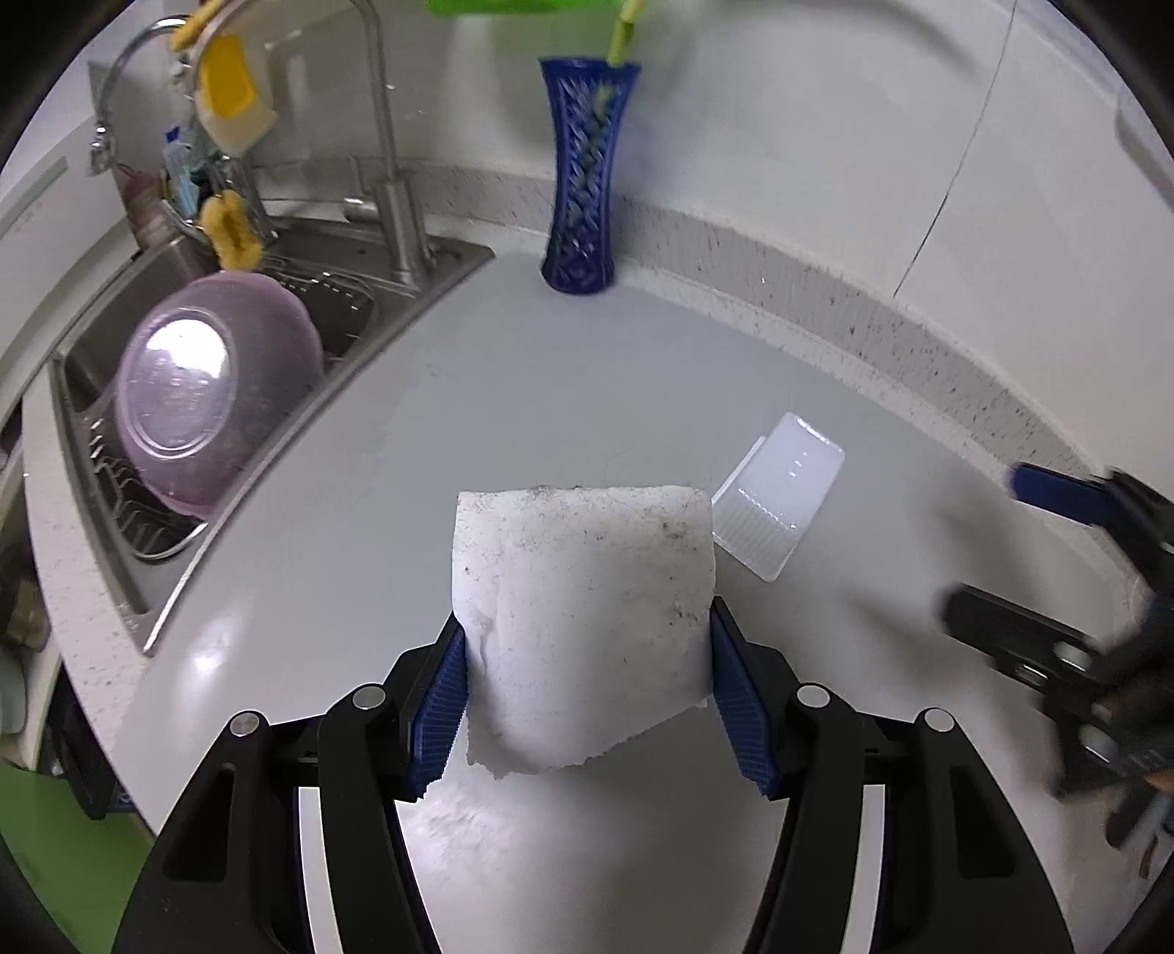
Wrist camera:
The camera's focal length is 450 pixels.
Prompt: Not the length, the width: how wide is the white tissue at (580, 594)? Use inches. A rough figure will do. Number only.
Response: 2

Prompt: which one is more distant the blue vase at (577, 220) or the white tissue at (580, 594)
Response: blue vase

